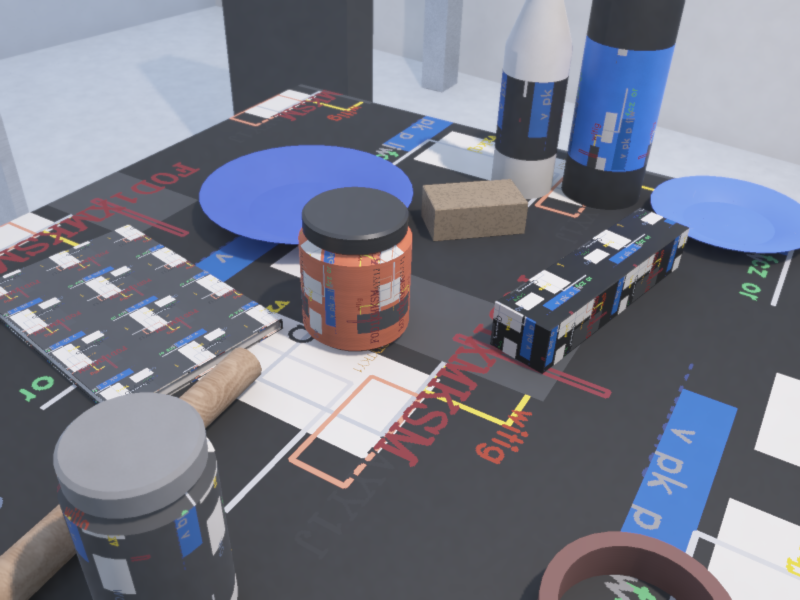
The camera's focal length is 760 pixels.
Operator: Which has the larger distance to the camera, the spot at pixel (658, 128) or the plate located at (730, 213)? Answer in a sentence.
Robot: I think the spot at pixel (658, 128).
Operator: Need depth of the spot at pixel (623, 253) from the camera. No need to be exact. Tell me briefly.
Robot: Estimated at 582 mm.
Operator: From where this photo was taken, how far away is the box located at (473, 209)? No need to be exact. Tell me briefly.
Robot: Somewhere near 654 mm.
